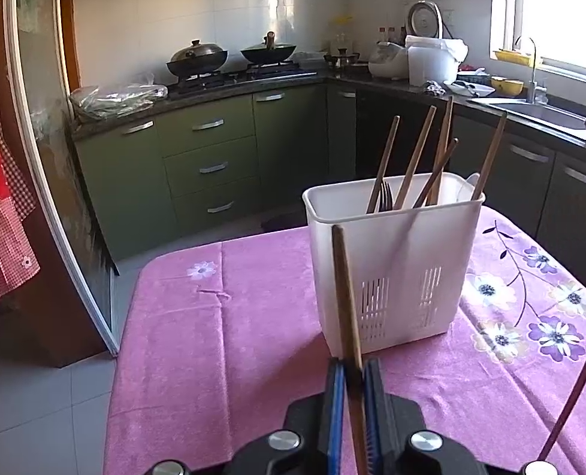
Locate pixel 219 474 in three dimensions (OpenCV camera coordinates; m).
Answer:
(-0.019, 0.053, 0.070)

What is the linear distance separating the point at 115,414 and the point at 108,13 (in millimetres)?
2165

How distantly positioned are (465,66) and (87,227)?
6.050 ft

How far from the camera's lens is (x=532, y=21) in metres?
1.242

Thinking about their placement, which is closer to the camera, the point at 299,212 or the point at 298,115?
the point at 298,115

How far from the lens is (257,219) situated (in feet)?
6.741

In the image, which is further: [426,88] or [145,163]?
[145,163]

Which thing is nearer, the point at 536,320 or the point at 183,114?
the point at 536,320

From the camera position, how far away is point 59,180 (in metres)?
1.213

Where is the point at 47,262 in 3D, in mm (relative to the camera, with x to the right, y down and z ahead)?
(-846, 57, 1056)

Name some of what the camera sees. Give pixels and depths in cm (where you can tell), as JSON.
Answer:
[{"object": "lighter chopstick", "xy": [350, 319]}, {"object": "white bin", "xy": [404, 271], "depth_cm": 29.4}, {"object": "fork", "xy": [386, 197], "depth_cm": 31.0}]

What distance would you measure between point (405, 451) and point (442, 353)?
29.6 cm

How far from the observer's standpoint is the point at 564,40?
1.130 m

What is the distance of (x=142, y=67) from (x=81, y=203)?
87.5 centimetres

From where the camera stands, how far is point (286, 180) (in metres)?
1.998

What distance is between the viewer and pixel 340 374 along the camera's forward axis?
0.369 ft

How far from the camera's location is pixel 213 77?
6.045 feet

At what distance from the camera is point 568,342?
0.309 metres
